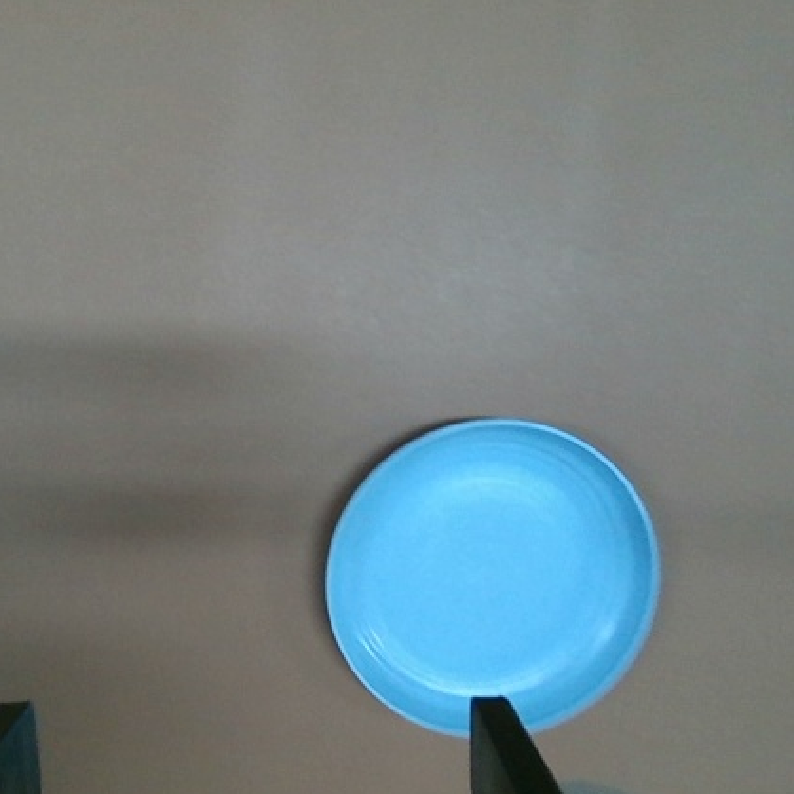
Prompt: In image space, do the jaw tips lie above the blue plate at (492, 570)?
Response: Nope

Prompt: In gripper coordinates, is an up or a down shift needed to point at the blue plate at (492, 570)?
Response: Down

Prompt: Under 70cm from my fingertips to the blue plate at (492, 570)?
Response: Yep

